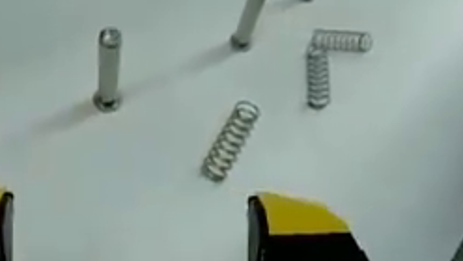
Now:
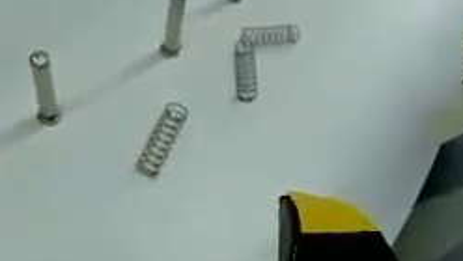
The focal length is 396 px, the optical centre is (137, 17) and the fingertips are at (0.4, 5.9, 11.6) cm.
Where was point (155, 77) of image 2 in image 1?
[224, 71]
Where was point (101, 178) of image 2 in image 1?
[161, 175]
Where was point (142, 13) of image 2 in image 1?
[211, 1]
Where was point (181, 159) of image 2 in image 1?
[248, 164]
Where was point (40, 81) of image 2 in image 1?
[105, 61]
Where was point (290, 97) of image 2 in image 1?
[360, 110]
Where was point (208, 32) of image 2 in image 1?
[280, 29]
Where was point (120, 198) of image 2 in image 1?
[181, 200]
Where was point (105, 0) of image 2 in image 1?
out of view
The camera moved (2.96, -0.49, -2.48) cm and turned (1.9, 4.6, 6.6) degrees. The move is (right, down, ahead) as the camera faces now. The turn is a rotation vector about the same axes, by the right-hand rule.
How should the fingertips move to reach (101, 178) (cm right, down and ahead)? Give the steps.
In image 1: (161, 175)
Lens distortion: too large to triangulate
Estimated depth ~ 22.9 cm
Right of the camera ~ -2.2 cm
Down from the camera ~ 9.9 cm
From the fingertips = (right, down, depth) - fingertips = (-2.2, 9.9, 22.9) - (0.4, 5.9, 11.6) = (-2.6, 4.0, 11.3) cm
Between the fingers? no
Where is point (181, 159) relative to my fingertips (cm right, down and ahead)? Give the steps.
In image 1: (248, 164)
Lens distortion: too large to triangulate
Estimated depth ~ 24.2 cm
Right of the camera ~ 2.8 cm
Down from the camera ~ 9.1 cm
From the fingertips = (right, down, depth) - fingertips = (2.8, 9.1, 24.2) - (0.4, 5.9, 11.6) = (2.4, 3.2, 12.6) cm
Between the fingers? no
